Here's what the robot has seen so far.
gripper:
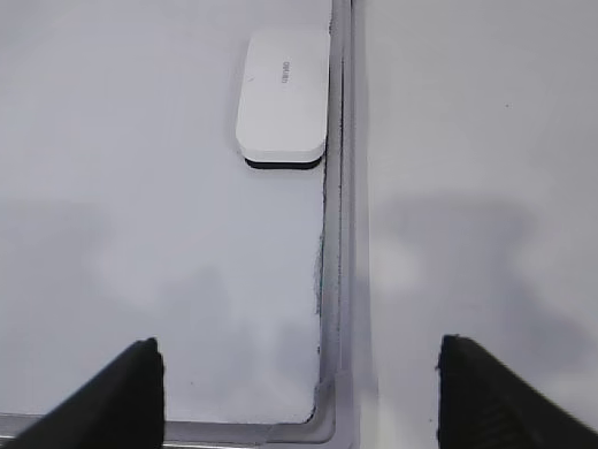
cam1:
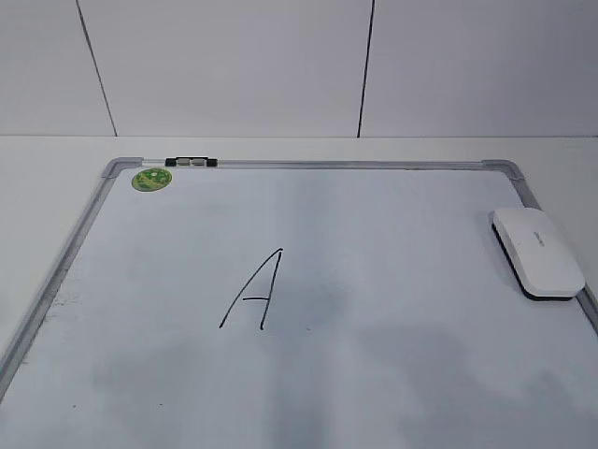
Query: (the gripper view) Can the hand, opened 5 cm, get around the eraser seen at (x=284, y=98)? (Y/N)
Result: N
